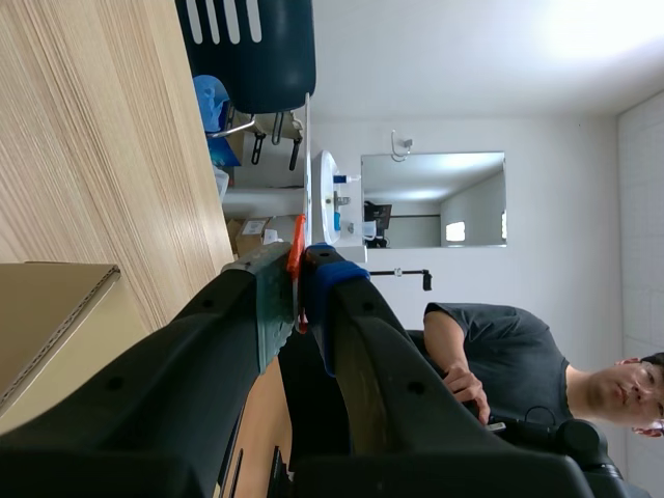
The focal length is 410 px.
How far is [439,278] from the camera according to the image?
2750mm

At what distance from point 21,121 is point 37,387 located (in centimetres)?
19.0

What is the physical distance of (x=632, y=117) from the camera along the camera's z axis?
2.505 meters

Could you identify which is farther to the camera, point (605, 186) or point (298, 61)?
point (605, 186)

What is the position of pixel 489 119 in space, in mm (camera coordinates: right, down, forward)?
(1001, -843, 2684)

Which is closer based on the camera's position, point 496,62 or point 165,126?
point 165,126

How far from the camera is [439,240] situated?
2995 mm

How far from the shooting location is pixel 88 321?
0.432 feet

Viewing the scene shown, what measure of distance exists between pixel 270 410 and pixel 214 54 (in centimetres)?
90.0

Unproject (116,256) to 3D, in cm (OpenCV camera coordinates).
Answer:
(-17.5, 0.8, 31.9)

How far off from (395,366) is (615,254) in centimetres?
314.0

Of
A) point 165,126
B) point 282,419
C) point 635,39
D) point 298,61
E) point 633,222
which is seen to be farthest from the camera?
point 633,222

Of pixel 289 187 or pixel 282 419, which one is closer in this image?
pixel 282 419

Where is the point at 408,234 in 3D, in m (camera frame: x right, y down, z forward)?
(0.514, -0.085, 3.006)

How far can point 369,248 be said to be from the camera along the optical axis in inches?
113.07

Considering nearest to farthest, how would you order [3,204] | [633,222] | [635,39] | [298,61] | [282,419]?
[3,204] < [282,419] < [298,61] < [635,39] < [633,222]

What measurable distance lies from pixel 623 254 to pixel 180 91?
296.5 cm

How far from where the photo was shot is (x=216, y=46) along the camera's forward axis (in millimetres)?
1058

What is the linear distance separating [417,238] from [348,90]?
1180 millimetres

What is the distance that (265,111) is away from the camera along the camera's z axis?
3.604 feet

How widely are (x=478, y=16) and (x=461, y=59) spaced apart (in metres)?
0.325

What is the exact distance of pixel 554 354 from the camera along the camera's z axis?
1032 millimetres

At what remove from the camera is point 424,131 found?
271.9cm
